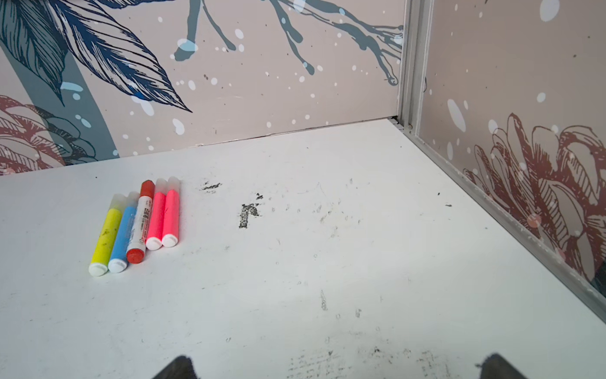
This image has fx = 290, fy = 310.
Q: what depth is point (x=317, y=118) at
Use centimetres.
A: Approximately 61.0 cm.
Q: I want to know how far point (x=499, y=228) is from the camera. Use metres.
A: Roughly 0.306 m.
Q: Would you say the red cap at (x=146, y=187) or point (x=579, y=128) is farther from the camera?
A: the red cap at (x=146, y=187)
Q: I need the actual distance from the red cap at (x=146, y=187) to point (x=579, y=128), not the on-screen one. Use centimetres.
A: 51.9 cm or so.
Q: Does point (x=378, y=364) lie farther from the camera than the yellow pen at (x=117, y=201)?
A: nope
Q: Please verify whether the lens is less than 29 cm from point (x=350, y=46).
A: nope
